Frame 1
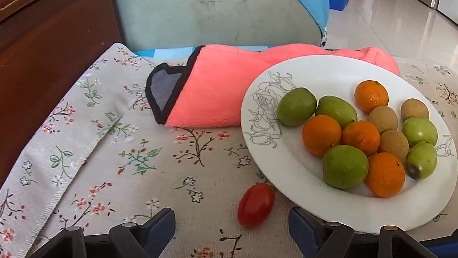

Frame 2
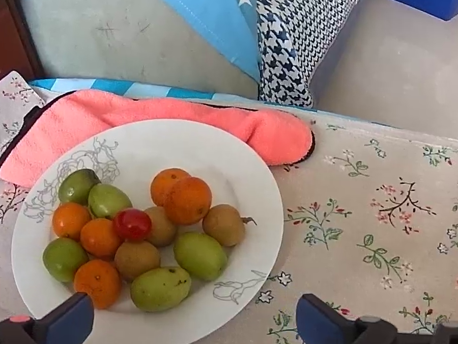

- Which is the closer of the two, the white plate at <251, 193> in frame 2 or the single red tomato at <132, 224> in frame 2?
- the single red tomato
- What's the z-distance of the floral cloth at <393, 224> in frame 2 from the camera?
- ~26.3 cm
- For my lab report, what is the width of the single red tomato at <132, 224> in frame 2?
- ~2.5 cm
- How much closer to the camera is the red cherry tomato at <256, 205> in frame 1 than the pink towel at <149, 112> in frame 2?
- 18.3 cm
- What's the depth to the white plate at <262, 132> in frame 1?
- ~19.7 cm
